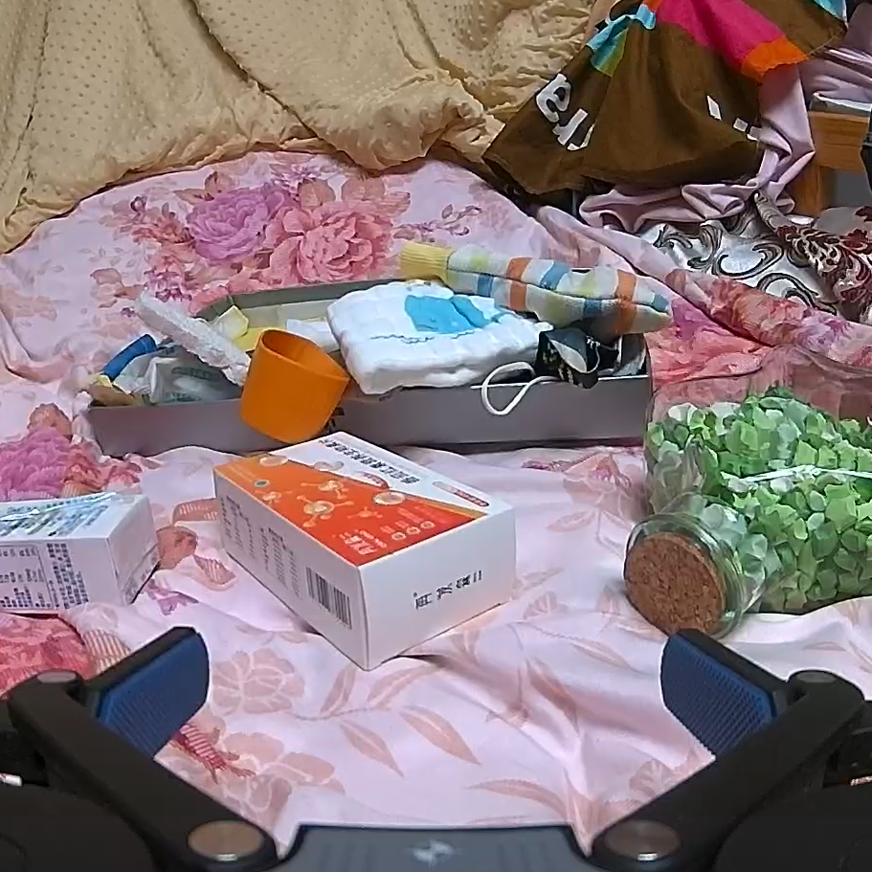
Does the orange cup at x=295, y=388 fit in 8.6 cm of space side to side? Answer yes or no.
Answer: Yes.
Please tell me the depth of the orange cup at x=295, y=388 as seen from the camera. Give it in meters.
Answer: 0.345 m.
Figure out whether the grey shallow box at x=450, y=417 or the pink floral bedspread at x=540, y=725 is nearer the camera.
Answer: The pink floral bedspread.
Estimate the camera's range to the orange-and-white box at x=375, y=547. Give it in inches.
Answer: 9.9 in.
